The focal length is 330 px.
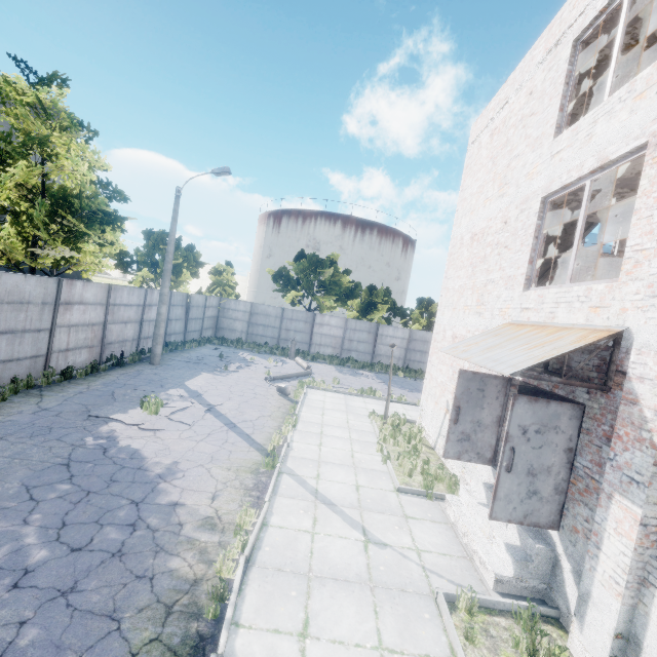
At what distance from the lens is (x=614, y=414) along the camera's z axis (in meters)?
4.84

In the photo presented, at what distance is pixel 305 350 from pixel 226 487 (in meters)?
22.7

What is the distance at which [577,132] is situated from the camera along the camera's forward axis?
673cm

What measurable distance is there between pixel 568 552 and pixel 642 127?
22.5ft

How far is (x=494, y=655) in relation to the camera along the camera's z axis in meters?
4.44

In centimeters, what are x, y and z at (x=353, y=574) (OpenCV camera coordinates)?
(42, 406, 542)

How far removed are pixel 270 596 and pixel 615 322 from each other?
6617 mm

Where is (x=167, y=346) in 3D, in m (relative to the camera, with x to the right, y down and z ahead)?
(-10.20, 1.14, 20.86)

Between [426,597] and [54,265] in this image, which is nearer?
[426,597]

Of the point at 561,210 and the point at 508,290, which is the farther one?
the point at 561,210

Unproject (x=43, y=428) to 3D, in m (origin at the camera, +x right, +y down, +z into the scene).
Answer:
(-7.35, 2.58, 8.48)

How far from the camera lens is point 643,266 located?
15.7 ft

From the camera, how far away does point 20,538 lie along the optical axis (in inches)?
198

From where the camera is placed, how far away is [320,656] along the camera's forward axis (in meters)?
4.06

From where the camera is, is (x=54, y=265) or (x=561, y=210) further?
(x=54, y=265)

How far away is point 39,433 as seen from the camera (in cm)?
819

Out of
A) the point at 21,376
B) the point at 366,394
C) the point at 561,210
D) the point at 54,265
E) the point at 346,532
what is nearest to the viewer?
the point at 346,532

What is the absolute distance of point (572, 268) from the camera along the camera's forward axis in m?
6.39

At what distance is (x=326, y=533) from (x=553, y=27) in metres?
13.1

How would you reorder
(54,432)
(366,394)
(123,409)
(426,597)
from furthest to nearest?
(366,394) → (123,409) → (54,432) → (426,597)

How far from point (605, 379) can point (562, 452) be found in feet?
4.59

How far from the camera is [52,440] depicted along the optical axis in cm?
796

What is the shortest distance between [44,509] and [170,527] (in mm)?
2183
